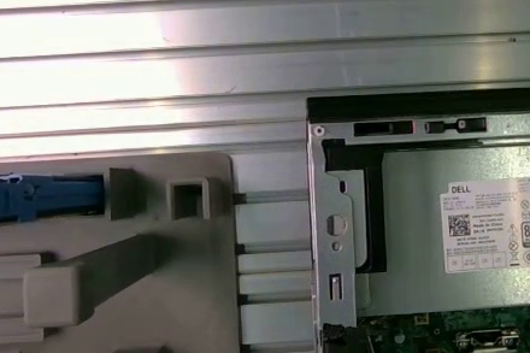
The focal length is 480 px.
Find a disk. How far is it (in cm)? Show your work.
Location: (36, 199)
Edge pixels: (36, 175), (38, 218)
Apparent span = sqrt((38 - 36)**2 + (218 - 175)**2) = 43 px
Actual span ~ 2.4 cm
Distance = focal length * actual span / apparent span = 480 * 2.4 / 43 = 26.8 cm
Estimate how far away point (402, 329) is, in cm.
35.8
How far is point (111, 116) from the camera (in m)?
0.379
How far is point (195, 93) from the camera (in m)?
0.381
